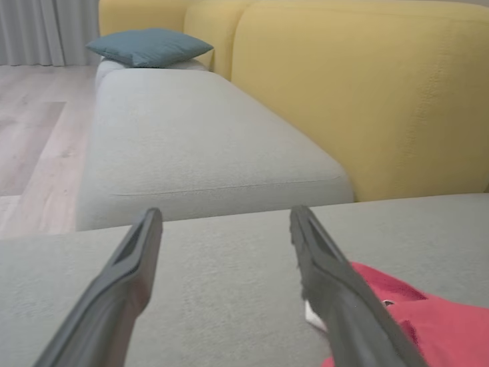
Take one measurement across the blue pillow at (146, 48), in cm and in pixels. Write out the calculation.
Physical size ≈ 65.2 cm
Endpoints: (87, 48), (213, 48)
Size in pixels = 213 - 87 = 126 px
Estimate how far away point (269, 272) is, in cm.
34.6
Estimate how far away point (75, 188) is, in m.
1.204
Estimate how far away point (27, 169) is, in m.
1.295
